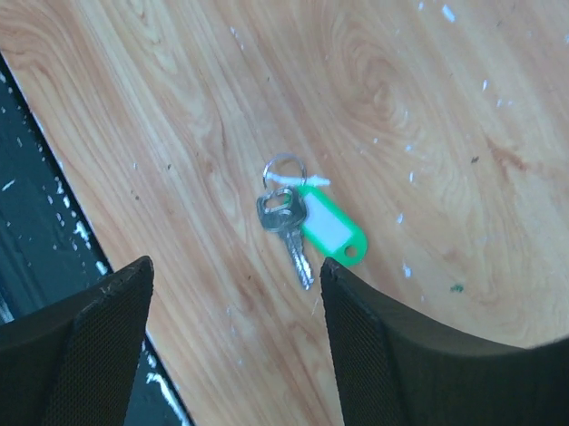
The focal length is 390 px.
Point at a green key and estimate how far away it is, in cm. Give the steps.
Pixel: (333, 233)
Endpoints: (307, 206), (360, 260)
Size in the image = sqrt((360 - 307)^2 + (260 - 206)^2) = 76 px
Actual size ≈ 3.8 cm
Distance from the camera = focal length * actual size / size in the image = 390 * 3.8 / 76 = 19.5 cm
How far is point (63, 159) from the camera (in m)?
0.214
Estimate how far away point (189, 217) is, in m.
0.206
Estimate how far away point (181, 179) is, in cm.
20.6
